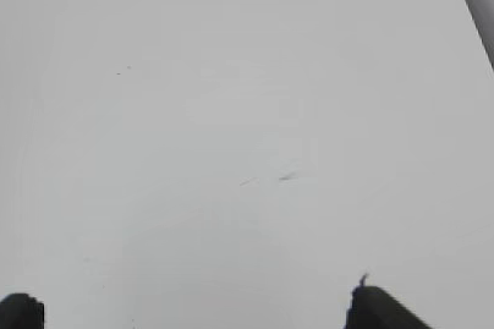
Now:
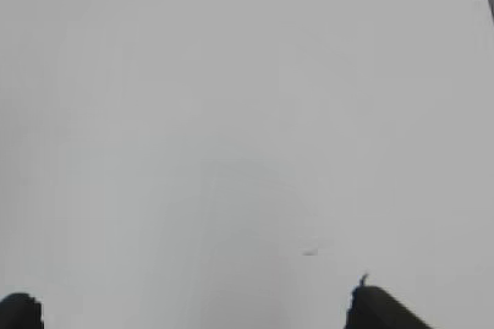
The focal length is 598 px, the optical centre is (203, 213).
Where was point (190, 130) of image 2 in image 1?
[152, 69]
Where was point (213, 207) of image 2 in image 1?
[181, 139]
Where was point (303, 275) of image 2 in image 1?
[281, 200]
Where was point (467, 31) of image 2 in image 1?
out of view
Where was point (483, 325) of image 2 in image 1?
[473, 239]
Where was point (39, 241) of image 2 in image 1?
out of view
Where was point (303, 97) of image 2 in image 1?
[268, 36]
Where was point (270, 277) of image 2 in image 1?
[246, 203]
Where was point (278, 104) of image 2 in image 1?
[242, 43]
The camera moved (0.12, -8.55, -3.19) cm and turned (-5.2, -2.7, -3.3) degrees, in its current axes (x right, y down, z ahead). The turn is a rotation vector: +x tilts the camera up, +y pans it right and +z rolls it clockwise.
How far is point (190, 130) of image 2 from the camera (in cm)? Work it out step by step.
Match in image 1: (152, 69)
Lens distortion: small
Corrected for the turn = (152, 69) rotated by (5.2, 2.7, 3.3) degrees = (189, 9)
Shift in y = 9 - 130 = -121 px
Pixels from centre = 9 - 213 = -204 px
Depth = (focal length * move down - pixels from centre * move ahead) / shift = (598 * (-8.55) - (-204) * (-3.19)) / (-121) = (-5112.9 - 650.76) / (-121) = -5763.66 / (-121) = 47.6 cm
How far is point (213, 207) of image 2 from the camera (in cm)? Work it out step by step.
Match in image 1: (181, 139)
Lens distortion: small
Corrected for the turn = (181, 139) rotated by (5.2, 2.7, 3.3) degrees = (215, 83)
Shift in y = 83 - 207 = -124 px
Pixels from centre = 83 - 213 = -130 px
Depth = (focal length * move down - pixels from centre * move ahead) / shift = (598 * (-8.55) - (-130) * (-3.19)) / (-124) = (-5112.9 - 414.7) / (-124) = -5527.6 / (-124) = 44.6 cm
